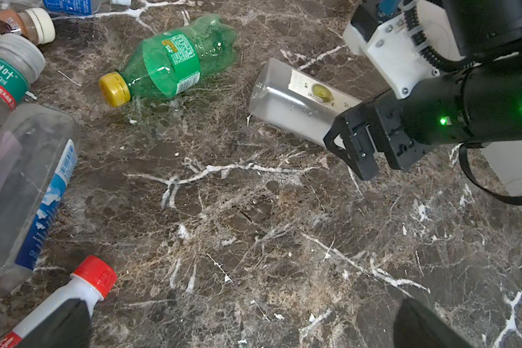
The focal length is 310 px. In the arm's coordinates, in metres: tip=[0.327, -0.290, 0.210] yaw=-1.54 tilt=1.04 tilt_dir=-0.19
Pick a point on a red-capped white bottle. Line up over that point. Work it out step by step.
Red-capped white bottle: at (92, 278)
Spot straight below the gripper: (152, 334)
Gap right in the image ≈ -0.052 m
Gap up in the image ≈ 0.034 m
Image right, in the arm's axes = (cos(yaw), sin(yaw)) = (cos(-1.54), sin(-1.54)) = (0.031, -1.000)
Image up, in the arm's axes = (-sin(yaw), cos(yaw)) = (1.000, 0.031)
Move = gap right × image right + gap up × image up = -0.052 × (0.031, -1.000) + 0.034 × (1.000, 0.031) = (0.032, 0.053) m
New position = tip + move = (0.327, -0.290) + (0.032, 0.053) = (0.359, -0.237) m
Length of the move = √(0.032² + 0.053²) = 0.062 m
Lined up before the move (within 0.02 m)? 0.062 ≥ 0.02, so no
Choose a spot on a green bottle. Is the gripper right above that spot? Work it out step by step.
Green bottle: at (190, 53)
Spot straight below the gripper: (152, 334)
Gap right in the image ≈ -0.002 m
Gap up in the image ≈ 0.235 m
Image right, in the arm's axes = (cos(yaw), sin(yaw)) = (cos(-1.54), sin(-1.54)) = (0.031, -1.000)
Image up, in the arm's axes = (-sin(yaw), cos(yaw)) = (1.000, 0.031)
Move = gap right × image right + gap up × image up = -0.002 × (0.031, -1.000) + 0.235 × (1.000, 0.031) = (0.235, 0.009) m
New position = tip + move = (0.327, -0.290) + (0.235, 0.009) = (0.562, -0.281) m
Length of the move = √(0.235² + 0.009²) = 0.235 m
Lined up (within 0.02 m)? 0.235 ≥ 0.02, so no
